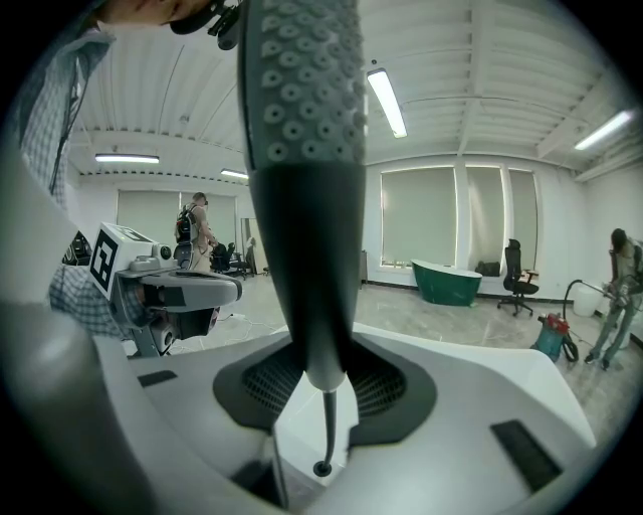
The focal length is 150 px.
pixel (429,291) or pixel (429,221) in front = Pixel (429,291).
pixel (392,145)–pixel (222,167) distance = 4.46m.
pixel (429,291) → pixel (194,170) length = 6.57m.
